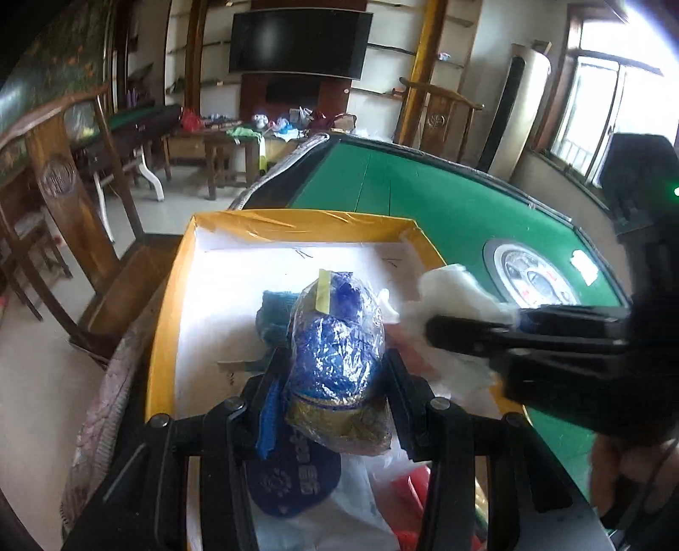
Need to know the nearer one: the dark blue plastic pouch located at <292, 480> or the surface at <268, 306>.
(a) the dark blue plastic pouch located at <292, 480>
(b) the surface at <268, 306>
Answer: a
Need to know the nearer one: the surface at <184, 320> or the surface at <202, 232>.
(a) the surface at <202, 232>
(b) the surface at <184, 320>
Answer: b
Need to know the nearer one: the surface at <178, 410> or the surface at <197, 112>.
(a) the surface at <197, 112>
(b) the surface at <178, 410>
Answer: b
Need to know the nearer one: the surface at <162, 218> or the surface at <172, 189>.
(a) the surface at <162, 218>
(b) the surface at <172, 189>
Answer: a
